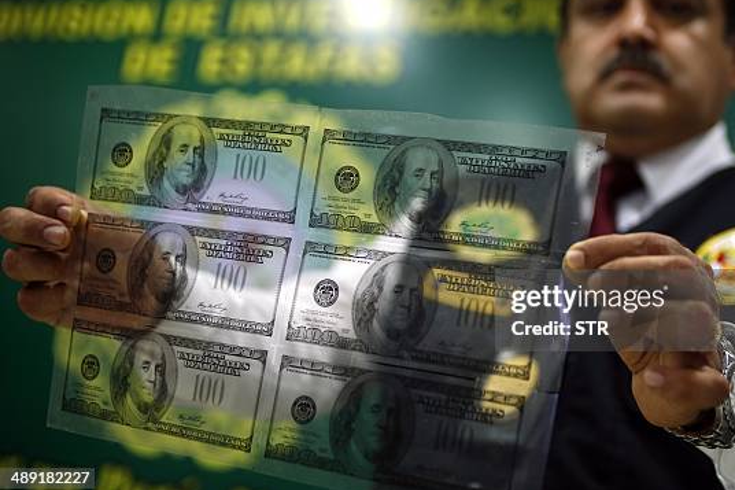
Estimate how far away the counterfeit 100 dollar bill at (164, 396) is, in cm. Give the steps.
Opposite edges: (65, 368), (259, 403)
Real size ≈ 13.2 cm
Size in the image = √((259 − 65)² + (403 − 368)²) = 197 px
Focal length ≈ 750 px
Distance from the camera = focal length × real size / size in the image = 750 × 13.2 / 197 = 50.3 cm
